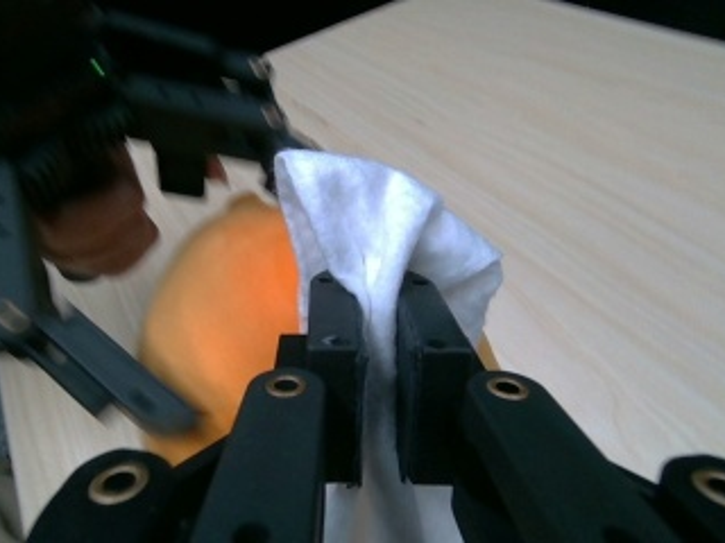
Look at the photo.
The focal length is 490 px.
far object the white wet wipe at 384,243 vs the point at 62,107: the point at 62,107
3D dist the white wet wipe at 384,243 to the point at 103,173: 127 mm
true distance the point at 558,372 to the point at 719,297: 97 mm
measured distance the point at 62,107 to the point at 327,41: 454 mm
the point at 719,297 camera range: 265 mm
